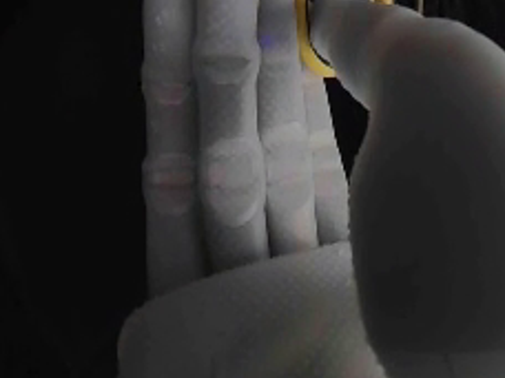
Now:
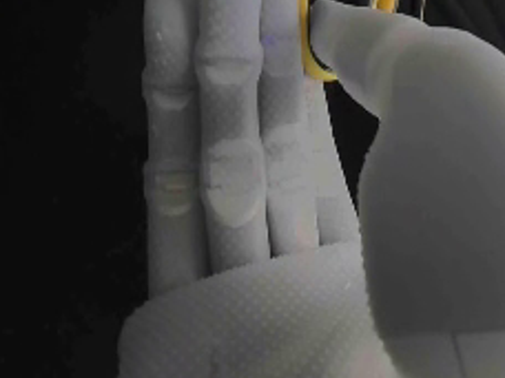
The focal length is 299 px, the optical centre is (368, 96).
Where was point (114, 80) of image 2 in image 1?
out of view
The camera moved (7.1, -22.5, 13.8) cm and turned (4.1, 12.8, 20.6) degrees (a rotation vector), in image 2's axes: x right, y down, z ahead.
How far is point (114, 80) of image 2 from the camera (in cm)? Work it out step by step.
Same point in image 1: out of view, so can't triangulate
Depth by eye ≈ 34.4 cm
